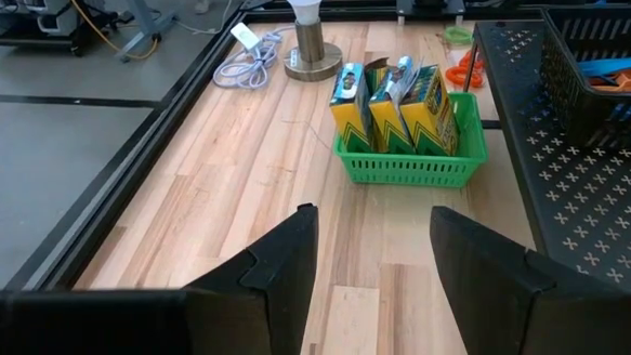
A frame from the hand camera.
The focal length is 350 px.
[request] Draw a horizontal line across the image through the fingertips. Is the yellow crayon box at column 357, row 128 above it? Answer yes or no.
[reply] Yes
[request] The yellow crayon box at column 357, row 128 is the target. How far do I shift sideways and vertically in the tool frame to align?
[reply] 0.2 cm right, 3.3 cm down
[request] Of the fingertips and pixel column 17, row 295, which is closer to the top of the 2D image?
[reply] The fingertips
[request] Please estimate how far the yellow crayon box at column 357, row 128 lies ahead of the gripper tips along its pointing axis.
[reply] 25.4 cm
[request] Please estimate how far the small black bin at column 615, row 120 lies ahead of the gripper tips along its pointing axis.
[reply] 10.6 cm
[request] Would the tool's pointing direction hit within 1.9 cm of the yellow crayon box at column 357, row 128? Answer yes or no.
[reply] No
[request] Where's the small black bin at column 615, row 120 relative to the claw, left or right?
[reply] Right
